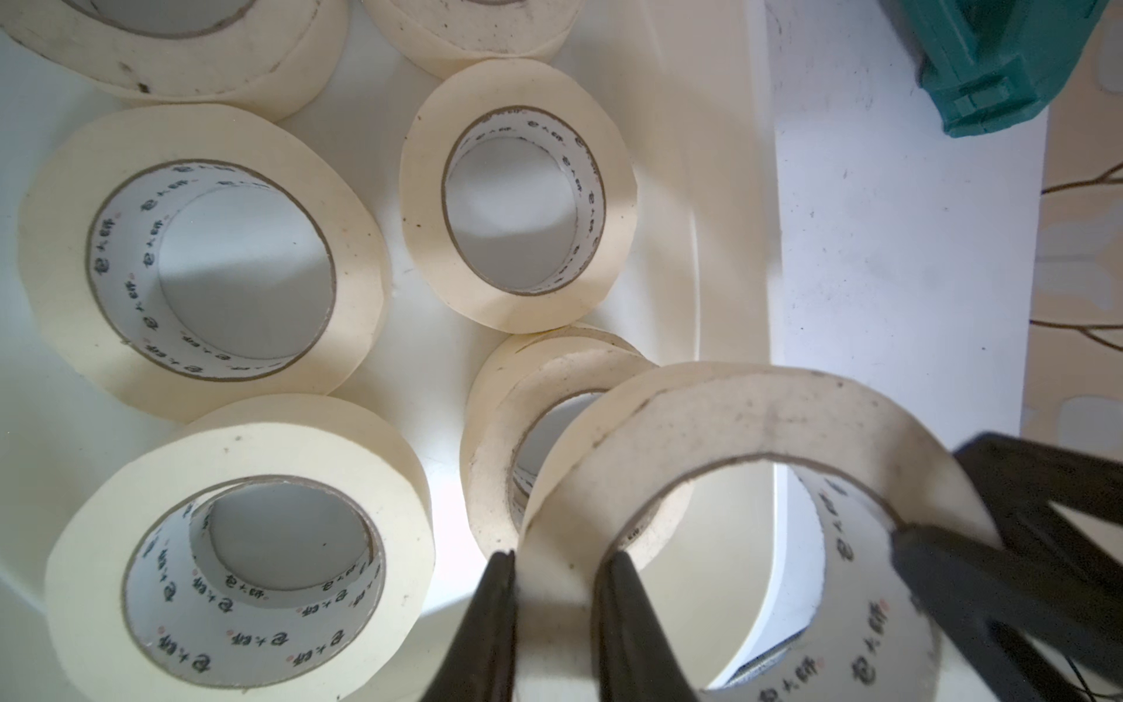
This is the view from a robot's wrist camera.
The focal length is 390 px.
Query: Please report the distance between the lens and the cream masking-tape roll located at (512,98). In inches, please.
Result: roughly 6.9 in
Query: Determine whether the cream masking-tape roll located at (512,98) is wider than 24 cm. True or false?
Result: false
